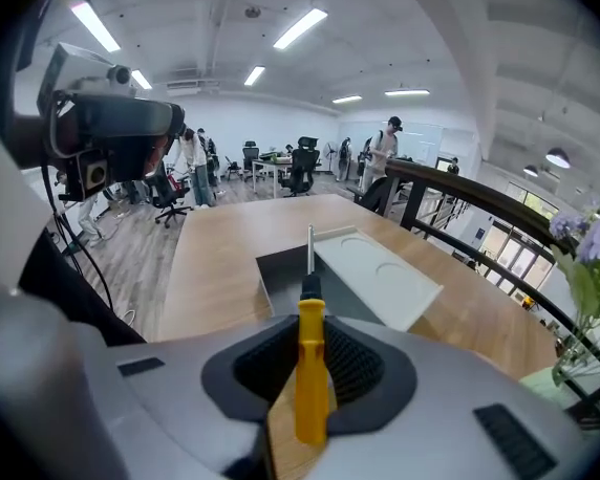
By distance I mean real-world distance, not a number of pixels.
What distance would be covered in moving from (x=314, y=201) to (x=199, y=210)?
1.789 ft

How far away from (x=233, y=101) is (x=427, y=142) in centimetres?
569.0

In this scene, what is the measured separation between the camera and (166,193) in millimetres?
1831

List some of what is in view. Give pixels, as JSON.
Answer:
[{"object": "yellow-handled screwdriver", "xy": [311, 375]}]

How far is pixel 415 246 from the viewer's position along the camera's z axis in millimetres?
469

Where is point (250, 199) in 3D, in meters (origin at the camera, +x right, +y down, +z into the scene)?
(-1.024, -0.822, 3.123)

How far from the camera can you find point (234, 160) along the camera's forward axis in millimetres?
4371

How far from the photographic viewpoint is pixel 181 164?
11.089 feet

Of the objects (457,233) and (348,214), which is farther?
(457,233)

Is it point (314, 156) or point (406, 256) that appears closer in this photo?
point (406, 256)

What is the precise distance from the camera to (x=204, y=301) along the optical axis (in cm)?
27.3

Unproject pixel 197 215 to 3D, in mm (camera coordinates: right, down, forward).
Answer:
(-426, -101, 597)

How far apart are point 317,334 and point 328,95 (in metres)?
7.064

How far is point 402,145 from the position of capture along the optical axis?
150.25 inches

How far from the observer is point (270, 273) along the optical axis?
330 millimetres

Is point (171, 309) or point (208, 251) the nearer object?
point (171, 309)

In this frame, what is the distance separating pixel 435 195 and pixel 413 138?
3.874m

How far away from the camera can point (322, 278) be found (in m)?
0.332
